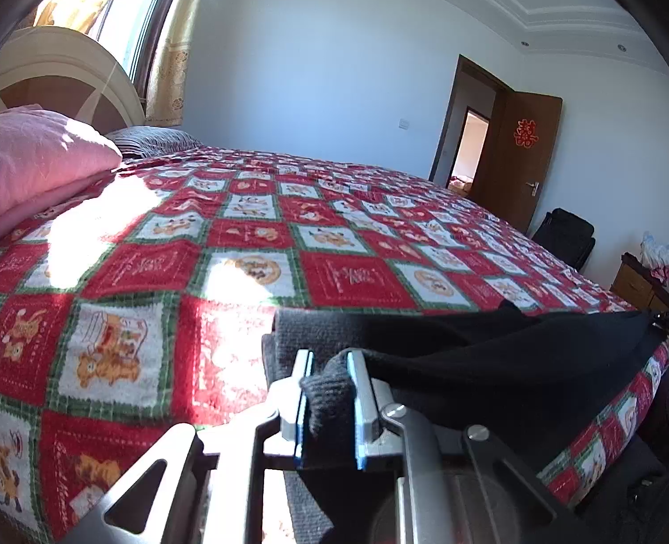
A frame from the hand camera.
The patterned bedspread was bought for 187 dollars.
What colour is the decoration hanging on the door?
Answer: The decoration on the door is red.
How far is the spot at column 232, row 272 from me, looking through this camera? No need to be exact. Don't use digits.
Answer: Twenty-two centimetres
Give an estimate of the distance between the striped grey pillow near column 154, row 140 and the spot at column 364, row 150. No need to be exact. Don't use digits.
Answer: One hundred ninety centimetres
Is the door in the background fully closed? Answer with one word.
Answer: No
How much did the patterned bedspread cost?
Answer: The bedspread cost 187 dollars.
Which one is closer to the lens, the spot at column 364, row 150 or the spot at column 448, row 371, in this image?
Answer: The spot at column 448, row 371
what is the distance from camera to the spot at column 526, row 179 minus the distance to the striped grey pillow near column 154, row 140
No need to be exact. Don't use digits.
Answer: One hundred thirty-four centimetres
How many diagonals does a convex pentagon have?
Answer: A convex pentagon has five diagonals.
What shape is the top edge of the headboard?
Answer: Curved, like an arch
